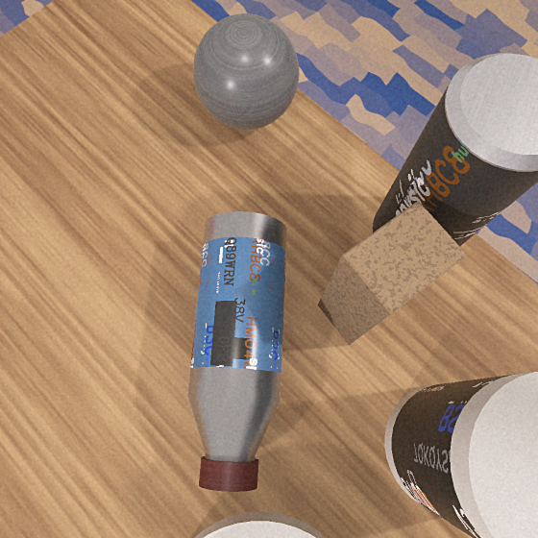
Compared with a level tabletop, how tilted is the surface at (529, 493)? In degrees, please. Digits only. 56
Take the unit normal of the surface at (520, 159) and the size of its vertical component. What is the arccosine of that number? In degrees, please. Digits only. 45
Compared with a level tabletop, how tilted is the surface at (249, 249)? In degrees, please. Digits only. 10
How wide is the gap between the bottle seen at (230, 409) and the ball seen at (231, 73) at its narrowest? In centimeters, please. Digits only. 7.0
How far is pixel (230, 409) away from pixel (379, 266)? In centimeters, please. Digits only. 10.1
